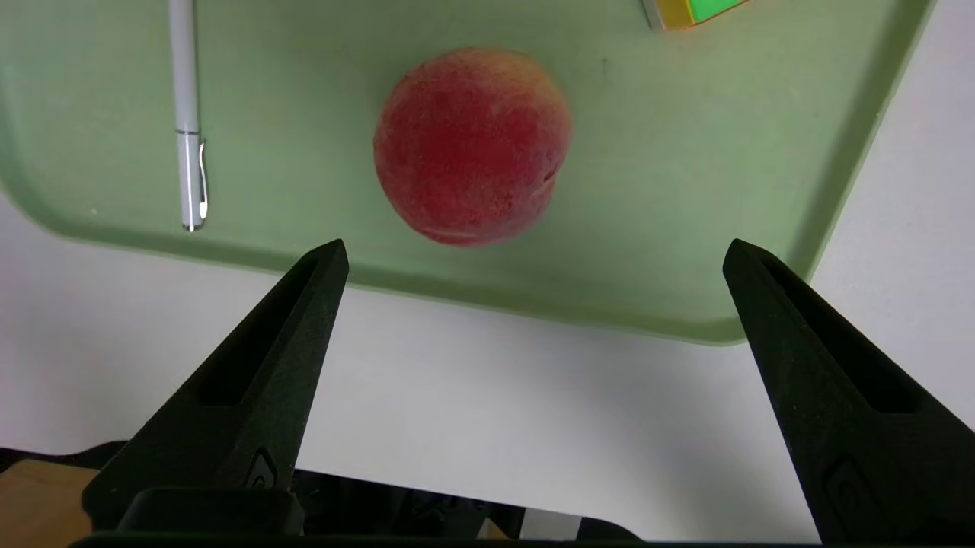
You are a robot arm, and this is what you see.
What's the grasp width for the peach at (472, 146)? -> 2.4 inches.
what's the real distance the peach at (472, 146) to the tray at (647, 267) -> 4.8 inches.
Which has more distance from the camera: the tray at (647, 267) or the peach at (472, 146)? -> The tray.
